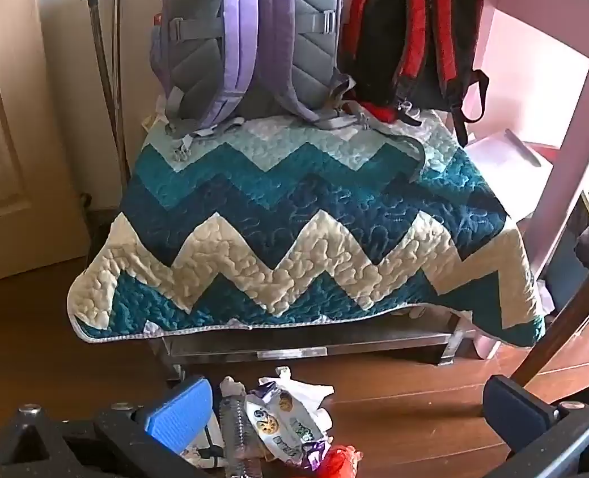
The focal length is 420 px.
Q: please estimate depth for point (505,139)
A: 0.991 m from the camera.
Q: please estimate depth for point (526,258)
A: 0.612 m from the camera.
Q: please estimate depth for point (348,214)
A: 0.610 m from the camera.
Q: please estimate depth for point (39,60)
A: 0.743 m from the camera.
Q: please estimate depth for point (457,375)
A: 0.822 m from the camera.
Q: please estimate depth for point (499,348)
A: 0.842 m from the camera.
